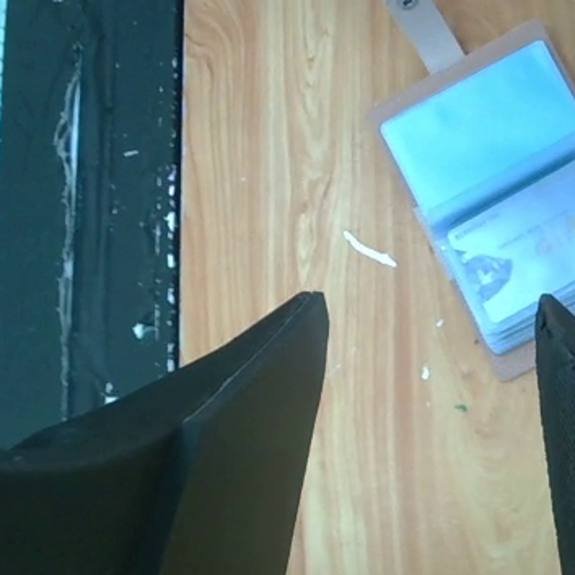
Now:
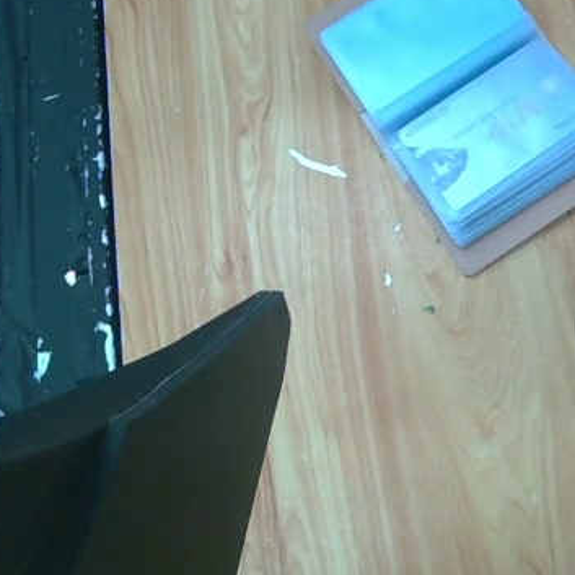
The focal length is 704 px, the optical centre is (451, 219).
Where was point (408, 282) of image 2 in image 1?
[444, 378]
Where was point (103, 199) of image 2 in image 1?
[171, 259]
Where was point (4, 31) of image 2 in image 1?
[93, 82]
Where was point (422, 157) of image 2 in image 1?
[468, 262]
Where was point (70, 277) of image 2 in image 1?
[138, 330]
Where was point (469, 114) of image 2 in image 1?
[518, 224]
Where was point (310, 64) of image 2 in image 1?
[371, 146]
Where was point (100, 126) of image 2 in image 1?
[172, 186]
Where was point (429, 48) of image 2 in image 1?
[486, 150]
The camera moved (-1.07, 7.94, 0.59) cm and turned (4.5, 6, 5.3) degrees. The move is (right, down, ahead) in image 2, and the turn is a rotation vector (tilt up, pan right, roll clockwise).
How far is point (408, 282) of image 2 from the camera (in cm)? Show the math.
Match in image 1: (444, 378)
Lens distortion: small
Corrected for the turn = (444, 378) rotated by (-4.5, -6, -5.3) degrees = (387, 442)
Parallax in y = 442 - 282 = 160 px
Pixels from centre = 442 - 219 = 223 px
Depth = (focal length * move down - pixels from centre * move ahead) / parallax = (704 * 7.94 - 223 * 0.59) / 160 = (5589.76 - 131.57) / 160 = 5458.19 / 160 = 34.1 cm
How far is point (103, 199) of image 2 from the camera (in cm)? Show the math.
Match in image 1: (171, 259)
Lens distortion: small
Corrected for the turn = (171, 259) rotated by (-4.5, -6, -5.3) degrees = (86, 349)
Parallax in y = 349 - 199 = 150 px
Pixels from centre = 349 - 219 = 130 px
Depth = (focal length * move down - pixels from centre * move ahead) / parallax = (704 * 7.94 - 130 * 0.59) / 150 = (5589.76 - 76.7) / 150 = 5513.06 / 150 = 36.8 cm
